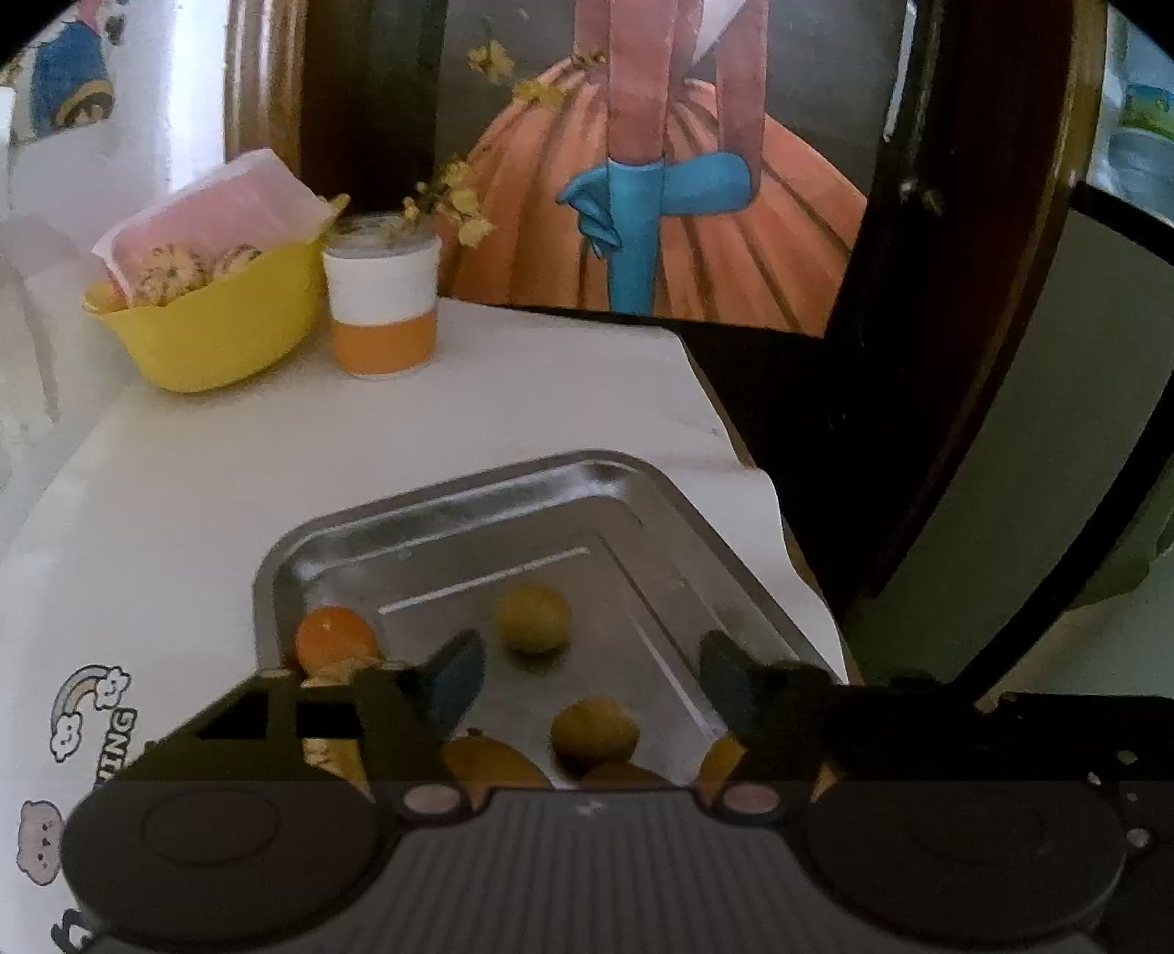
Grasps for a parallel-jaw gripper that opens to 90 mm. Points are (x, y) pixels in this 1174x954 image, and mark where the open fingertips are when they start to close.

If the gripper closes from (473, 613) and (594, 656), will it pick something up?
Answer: Yes

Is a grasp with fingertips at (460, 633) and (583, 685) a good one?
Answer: No

